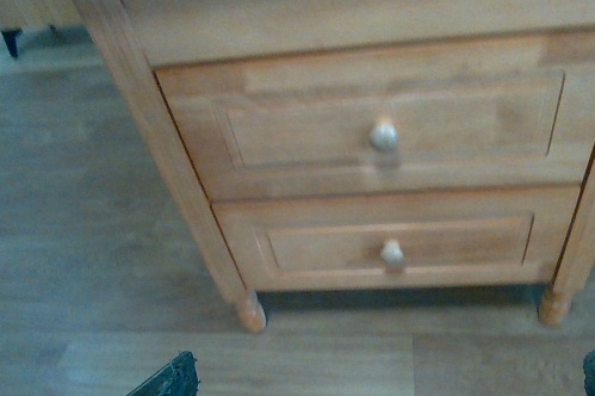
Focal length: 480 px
Query: how far away is the round knob at (383, 137) from the camera in this shot
In cm, please.
Result: 41.2cm.
Query: how far away is the drawer at (487, 236) from the camera in this shot
In cm, please.
Result: 51.2cm.
Query: If I wanted my jaws lined up with the round knob at (383, 137), how far would I slide sideways? In cm, please.
Result: Right by 2.6cm.
